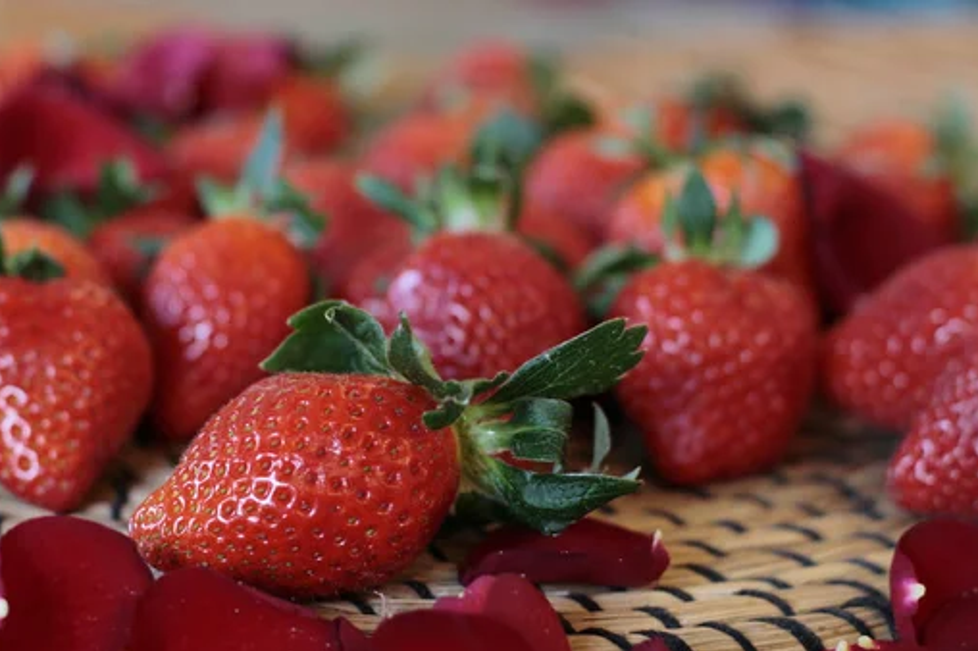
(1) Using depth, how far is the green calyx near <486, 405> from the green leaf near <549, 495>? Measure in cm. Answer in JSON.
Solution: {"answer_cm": 1.2}
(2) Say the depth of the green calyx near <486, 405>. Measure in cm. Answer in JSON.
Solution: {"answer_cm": 22.2}
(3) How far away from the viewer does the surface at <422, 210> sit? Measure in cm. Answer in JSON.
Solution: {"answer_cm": 27.1}
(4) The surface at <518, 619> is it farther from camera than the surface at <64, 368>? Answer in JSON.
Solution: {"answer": false}
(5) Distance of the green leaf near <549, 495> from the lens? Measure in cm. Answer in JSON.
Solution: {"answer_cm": 21.9}
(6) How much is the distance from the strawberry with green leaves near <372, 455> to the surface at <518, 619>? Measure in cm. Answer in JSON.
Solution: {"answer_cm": 2.4}
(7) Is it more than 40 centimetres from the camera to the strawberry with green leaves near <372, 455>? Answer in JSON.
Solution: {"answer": false}
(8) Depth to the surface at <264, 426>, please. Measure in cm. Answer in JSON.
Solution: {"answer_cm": 21.6}
